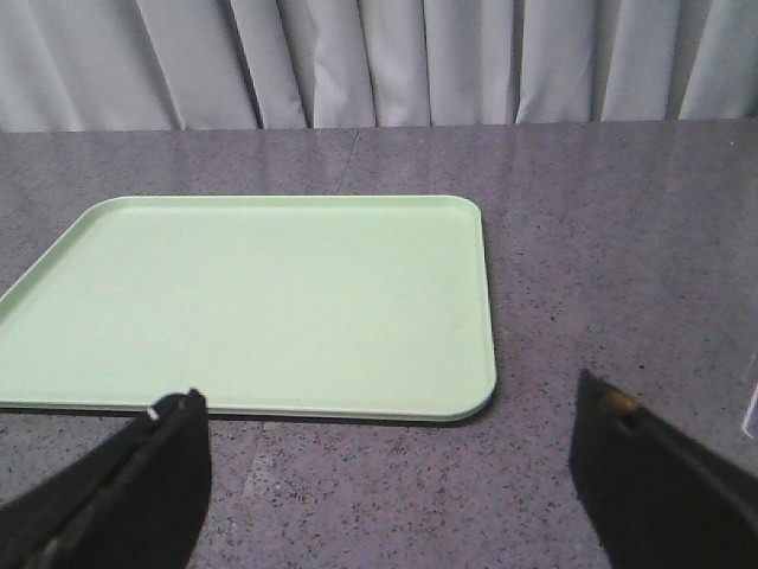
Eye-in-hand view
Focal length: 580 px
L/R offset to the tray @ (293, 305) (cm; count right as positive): -7
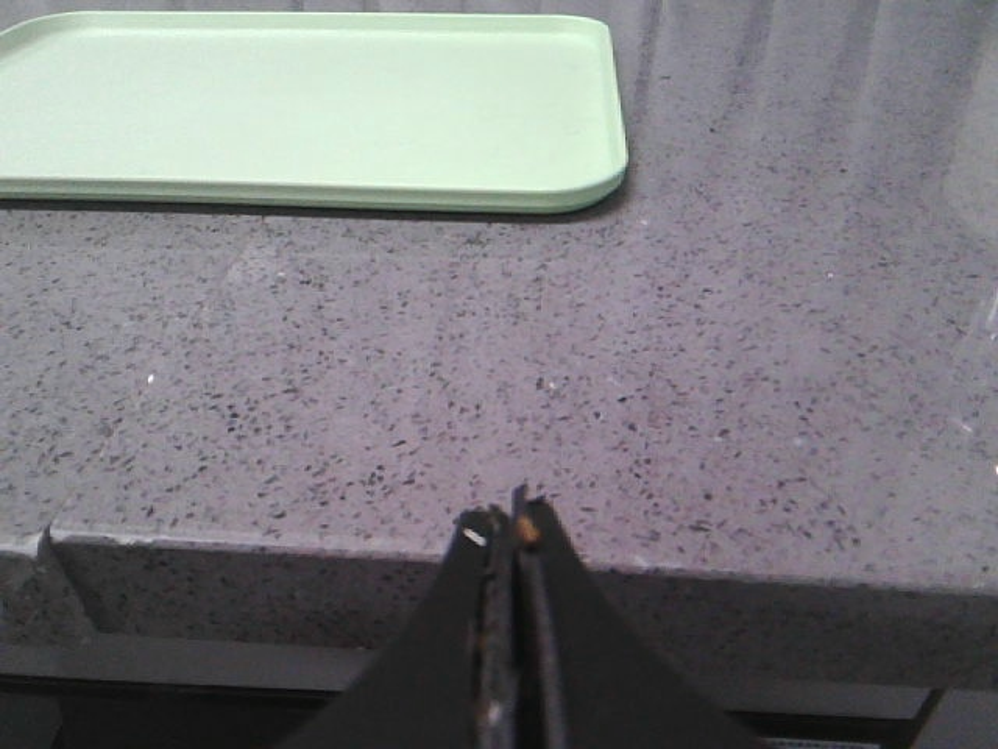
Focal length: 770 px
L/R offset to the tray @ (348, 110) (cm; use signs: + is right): -8
